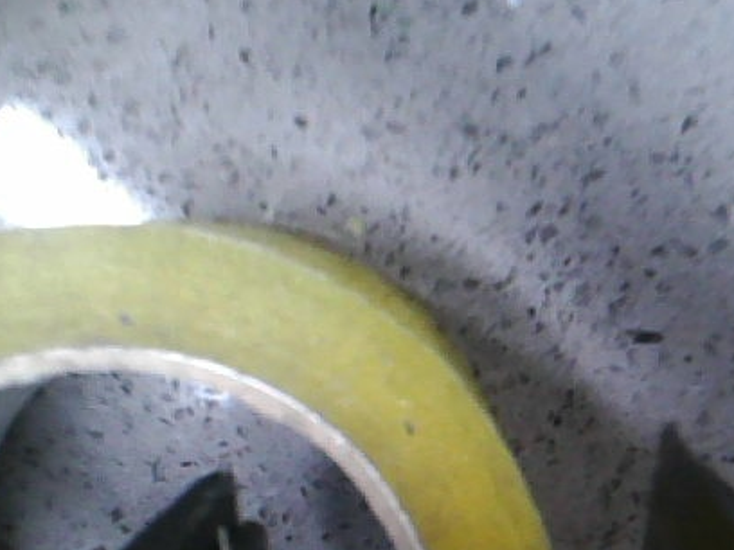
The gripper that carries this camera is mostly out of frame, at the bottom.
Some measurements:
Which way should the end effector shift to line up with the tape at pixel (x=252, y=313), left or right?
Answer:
Left
